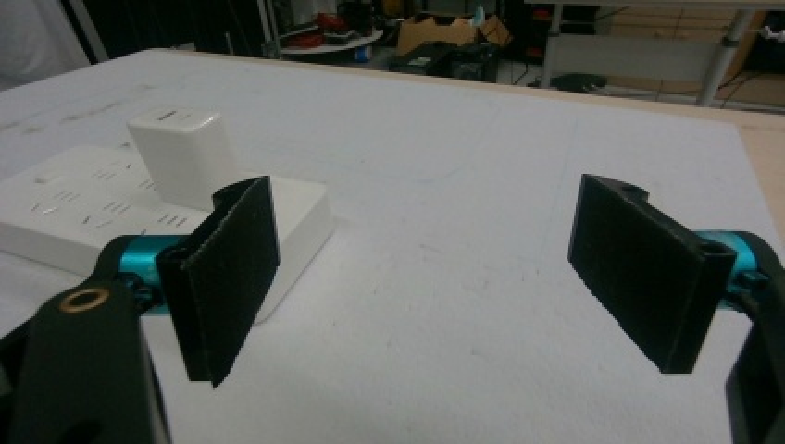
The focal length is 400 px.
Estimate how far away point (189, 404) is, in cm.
16.5
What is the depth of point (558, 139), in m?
0.341
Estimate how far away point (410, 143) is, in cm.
34.6
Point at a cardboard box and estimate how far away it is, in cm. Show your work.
Location: (428, 26)
Edges: (401, 34), (504, 27)
Size in pixels = sqrt((504 - 401)^2 + (34 - 27)^2) = 103 px
Physical size: about 68.4 cm
Distance from the camera = focal length * physical size / size in pixels = 400 * 68.4 / 103 = 265.6 cm
